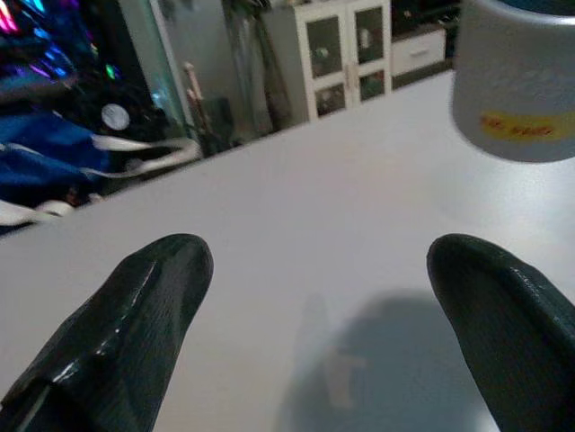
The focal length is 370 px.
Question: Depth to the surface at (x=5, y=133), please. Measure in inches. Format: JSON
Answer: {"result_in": 23.4}

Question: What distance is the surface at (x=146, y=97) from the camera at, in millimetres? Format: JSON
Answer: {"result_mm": 906}

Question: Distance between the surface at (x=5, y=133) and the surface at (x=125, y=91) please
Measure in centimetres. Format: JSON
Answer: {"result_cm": 31.5}

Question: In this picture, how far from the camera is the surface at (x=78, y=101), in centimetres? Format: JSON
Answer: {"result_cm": 81.1}

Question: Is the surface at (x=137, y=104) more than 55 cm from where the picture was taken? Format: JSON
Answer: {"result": true}

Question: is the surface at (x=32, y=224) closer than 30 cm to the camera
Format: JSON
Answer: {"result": false}

